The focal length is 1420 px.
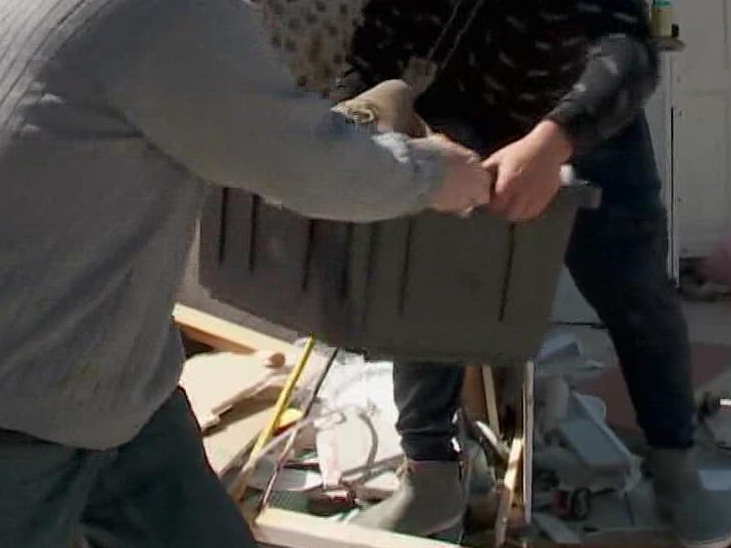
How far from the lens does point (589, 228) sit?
2.88 metres

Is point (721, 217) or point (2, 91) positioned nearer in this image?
point (2, 91)

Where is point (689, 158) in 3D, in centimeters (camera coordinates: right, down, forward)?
(120, -43, 521)

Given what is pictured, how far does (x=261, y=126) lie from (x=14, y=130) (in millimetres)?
296

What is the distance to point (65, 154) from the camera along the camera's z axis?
5.66 feet

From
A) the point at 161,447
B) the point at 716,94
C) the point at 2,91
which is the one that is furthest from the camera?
the point at 716,94

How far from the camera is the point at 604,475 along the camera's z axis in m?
3.14

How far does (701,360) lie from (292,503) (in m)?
1.63

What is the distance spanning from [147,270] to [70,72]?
0.29 metres

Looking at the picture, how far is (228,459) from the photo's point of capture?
3168 mm

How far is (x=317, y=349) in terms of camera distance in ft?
12.2

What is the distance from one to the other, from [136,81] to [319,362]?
79.8 inches

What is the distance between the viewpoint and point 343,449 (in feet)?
10.4

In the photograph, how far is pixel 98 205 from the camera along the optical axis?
176 centimetres

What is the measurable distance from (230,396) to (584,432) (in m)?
0.85

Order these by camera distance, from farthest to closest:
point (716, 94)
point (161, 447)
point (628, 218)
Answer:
1. point (716, 94)
2. point (628, 218)
3. point (161, 447)

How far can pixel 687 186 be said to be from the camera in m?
5.24

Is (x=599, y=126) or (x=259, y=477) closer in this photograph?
(x=599, y=126)

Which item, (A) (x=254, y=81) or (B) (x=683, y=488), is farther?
(B) (x=683, y=488)

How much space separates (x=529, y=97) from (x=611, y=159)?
0.70ft

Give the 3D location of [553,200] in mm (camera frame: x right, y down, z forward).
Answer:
(308, -121, 2313)

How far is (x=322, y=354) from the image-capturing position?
12.2ft

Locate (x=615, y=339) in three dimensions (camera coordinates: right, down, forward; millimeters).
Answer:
(517, 135, 2937)
